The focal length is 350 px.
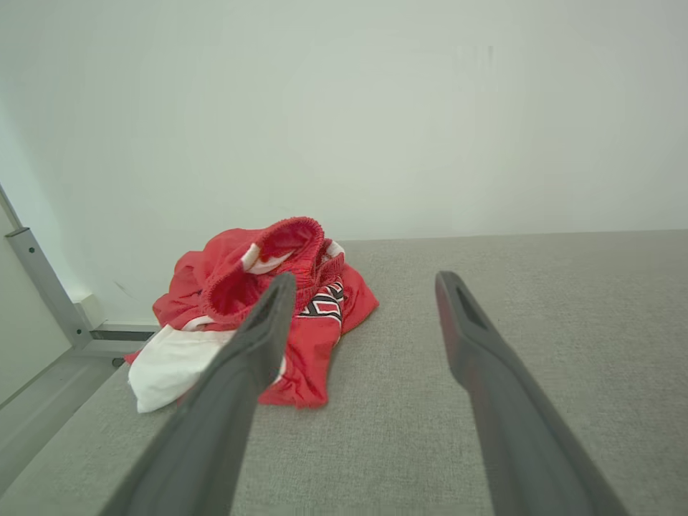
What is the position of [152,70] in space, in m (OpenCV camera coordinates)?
(-0.360, -0.354, 0.680)

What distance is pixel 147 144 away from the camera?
0.744m

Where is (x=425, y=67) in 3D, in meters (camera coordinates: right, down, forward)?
(0.136, -0.315, 0.579)

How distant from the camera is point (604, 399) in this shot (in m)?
0.216

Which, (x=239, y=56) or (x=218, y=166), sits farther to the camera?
(x=218, y=166)

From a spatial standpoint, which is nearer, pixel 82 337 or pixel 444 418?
pixel 444 418

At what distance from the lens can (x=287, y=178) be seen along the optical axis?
0.710m

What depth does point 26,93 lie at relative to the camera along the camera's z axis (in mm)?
755

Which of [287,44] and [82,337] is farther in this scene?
[82,337]

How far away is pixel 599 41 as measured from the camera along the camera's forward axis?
0.511m

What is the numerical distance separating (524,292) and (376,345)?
0.516 ft

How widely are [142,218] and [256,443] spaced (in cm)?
73.7

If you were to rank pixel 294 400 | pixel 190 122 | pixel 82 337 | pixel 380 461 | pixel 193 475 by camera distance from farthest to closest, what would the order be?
pixel 82 337
pixel 190 122
pixel 294 400
pixel 380 461
pixel 193 475

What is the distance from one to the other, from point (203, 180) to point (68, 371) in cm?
62.6

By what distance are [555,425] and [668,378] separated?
25.1 centimetres

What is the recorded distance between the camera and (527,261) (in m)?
0.388

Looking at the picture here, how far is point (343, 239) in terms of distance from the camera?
2.409ft

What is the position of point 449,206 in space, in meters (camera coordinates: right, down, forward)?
(0.205, -0.099, 0.661)

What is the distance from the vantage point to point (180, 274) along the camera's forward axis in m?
0.378

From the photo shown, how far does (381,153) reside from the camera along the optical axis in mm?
651

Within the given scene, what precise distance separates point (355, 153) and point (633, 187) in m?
0.497

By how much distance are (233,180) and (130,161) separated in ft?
0.771

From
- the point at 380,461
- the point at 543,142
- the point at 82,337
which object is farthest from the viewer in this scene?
the point at 82,337
